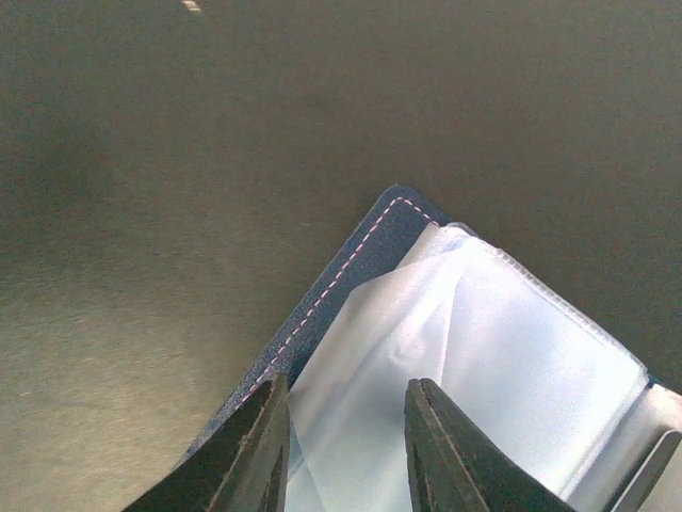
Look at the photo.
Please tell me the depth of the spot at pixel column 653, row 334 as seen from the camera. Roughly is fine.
11 cm
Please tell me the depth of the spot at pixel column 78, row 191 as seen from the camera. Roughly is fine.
11 cm
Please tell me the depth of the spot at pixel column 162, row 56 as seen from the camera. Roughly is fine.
11 cm
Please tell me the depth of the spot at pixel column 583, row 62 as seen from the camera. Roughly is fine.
12 cm
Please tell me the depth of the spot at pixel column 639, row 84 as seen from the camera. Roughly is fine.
12 cm
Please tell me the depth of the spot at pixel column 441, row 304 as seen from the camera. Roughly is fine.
10 cm
